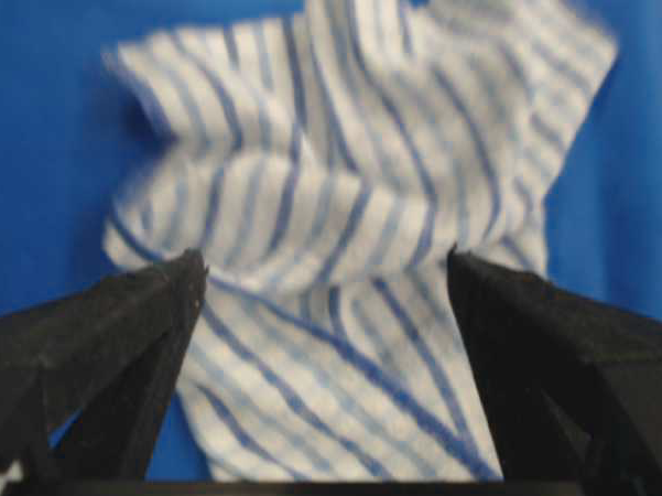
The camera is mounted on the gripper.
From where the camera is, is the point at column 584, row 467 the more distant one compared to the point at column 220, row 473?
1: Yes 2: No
2
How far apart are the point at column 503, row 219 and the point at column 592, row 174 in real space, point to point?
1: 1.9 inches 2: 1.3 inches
1
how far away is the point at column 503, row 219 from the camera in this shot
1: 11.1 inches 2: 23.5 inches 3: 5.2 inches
1
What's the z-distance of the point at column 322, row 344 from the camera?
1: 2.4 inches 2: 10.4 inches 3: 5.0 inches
2
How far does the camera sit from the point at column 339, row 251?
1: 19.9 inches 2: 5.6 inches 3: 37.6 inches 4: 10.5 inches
4
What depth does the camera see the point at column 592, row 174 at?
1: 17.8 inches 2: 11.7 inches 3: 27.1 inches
2
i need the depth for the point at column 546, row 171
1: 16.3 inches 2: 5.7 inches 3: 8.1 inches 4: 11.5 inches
4
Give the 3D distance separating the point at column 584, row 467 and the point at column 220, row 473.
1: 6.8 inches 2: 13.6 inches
1
